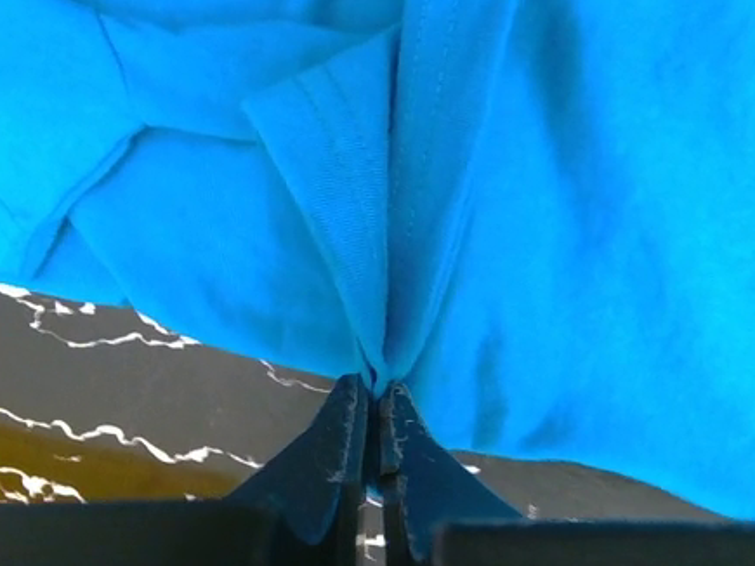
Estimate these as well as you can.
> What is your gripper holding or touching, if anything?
My gripper is pinching a folded part of the blue fabric between its fingertips.
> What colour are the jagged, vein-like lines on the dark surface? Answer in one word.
White
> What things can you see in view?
I can see a blue piece of fabric, a dark surface with pale veins, and my dark gripper fingers.
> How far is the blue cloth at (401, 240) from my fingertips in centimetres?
approx 3.7cm
